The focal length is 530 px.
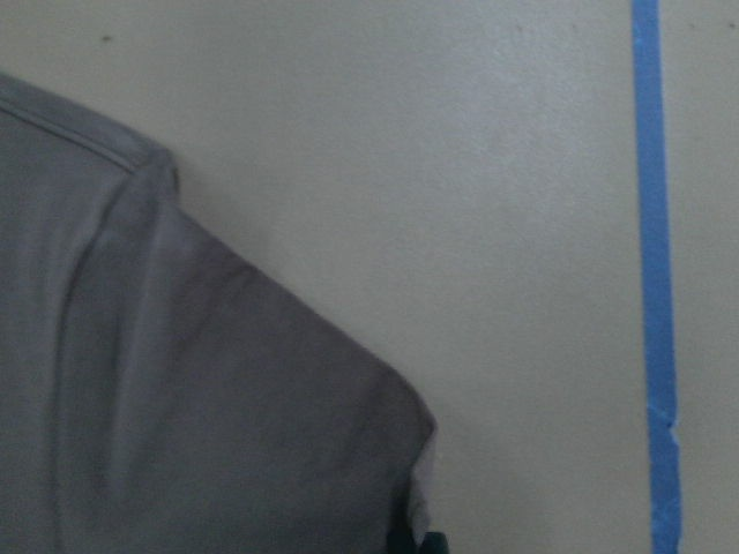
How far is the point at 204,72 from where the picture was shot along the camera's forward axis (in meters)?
0.217

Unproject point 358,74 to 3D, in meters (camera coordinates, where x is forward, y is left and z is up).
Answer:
(0.212, 0.005, 0.080)

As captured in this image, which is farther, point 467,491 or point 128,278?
point 128,278

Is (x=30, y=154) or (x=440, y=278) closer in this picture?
(x=440, y=278)

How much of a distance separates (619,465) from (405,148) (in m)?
0.136

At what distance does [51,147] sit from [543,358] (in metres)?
0.209

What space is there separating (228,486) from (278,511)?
0.81 inches

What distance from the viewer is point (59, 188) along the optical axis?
0.213 metres

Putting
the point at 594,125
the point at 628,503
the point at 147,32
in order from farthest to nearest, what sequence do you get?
the point at 147,32, the point at 594,125, the point at 628,503

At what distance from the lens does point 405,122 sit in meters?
0.207

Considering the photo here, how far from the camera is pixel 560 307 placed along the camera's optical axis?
19.1cm

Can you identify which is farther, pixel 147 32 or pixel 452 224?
pixel 147 32

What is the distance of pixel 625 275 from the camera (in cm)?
19.1

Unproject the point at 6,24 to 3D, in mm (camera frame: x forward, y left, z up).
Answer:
(227, 156, 107)

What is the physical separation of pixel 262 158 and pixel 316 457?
0.115 metres

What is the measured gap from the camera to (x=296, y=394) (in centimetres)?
19.4

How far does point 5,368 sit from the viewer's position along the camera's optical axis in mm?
203

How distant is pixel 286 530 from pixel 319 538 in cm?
1.2

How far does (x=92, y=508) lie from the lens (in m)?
0.193

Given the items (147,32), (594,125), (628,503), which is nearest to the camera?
(628,503)

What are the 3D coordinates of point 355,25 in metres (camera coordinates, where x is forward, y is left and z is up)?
(0.215, 0.006, 0.101)

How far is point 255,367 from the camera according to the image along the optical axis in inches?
7.75

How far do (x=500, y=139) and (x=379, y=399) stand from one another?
0.108 meters
